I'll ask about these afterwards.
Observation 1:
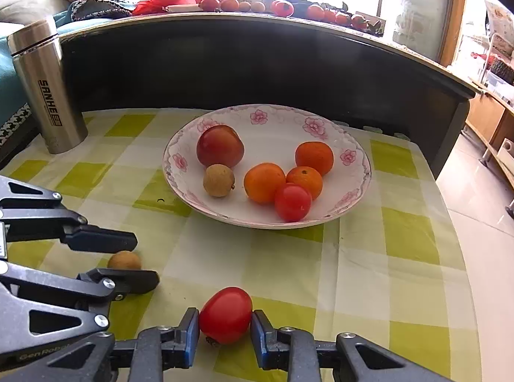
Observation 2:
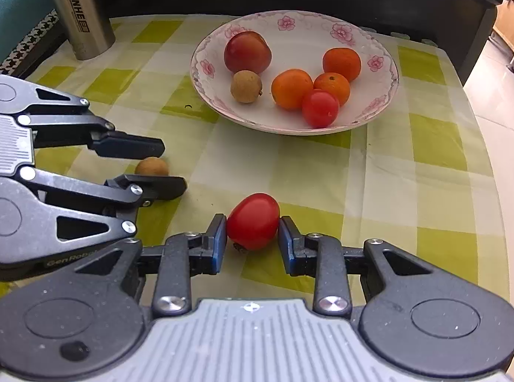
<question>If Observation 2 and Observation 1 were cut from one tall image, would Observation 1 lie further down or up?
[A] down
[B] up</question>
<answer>[B] up</answer>
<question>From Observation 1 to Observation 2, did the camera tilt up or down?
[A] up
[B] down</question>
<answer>[B] down</answer>
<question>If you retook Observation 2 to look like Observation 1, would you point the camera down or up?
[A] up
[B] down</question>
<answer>[A] up</answer>
